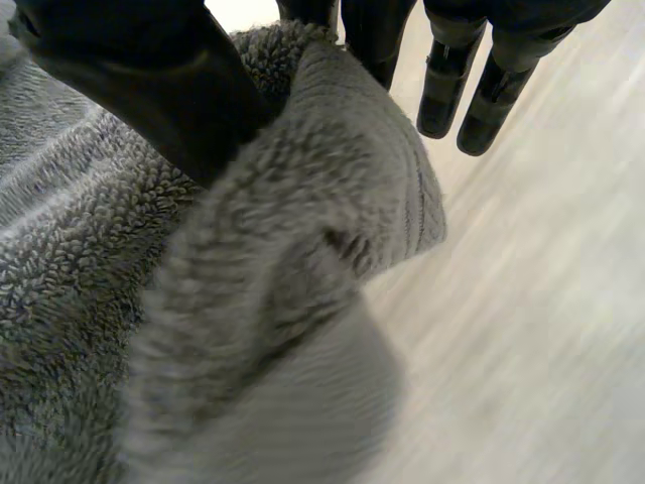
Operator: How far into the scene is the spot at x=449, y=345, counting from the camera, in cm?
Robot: 55.9 centimetres
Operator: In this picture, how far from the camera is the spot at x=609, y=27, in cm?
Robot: 59.8 centimetres
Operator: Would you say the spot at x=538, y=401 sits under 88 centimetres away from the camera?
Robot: Yes
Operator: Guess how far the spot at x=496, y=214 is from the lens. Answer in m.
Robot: 0.593 metres
